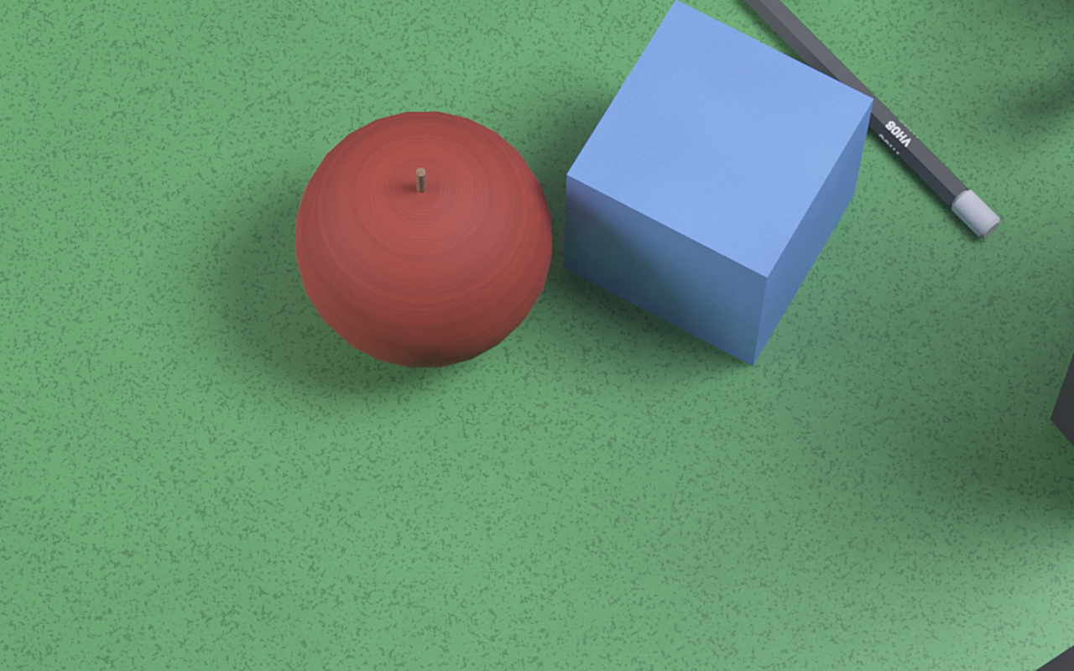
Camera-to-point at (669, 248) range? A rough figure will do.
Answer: 40 inches.
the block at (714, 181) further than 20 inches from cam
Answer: Yes.
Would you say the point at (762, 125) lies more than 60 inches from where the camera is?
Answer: No.
